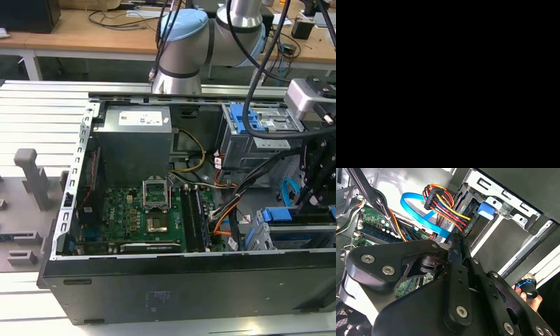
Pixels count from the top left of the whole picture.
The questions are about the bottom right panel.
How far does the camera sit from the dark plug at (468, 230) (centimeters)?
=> about 15.2 centimeters
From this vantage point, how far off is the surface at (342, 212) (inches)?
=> about 8.2 inches
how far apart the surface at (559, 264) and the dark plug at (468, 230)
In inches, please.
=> about 15.0 inches
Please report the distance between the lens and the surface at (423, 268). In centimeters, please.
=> about 10.8 centimeters
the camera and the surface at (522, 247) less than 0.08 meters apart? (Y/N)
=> N
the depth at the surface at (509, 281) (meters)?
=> about 0.171 meters
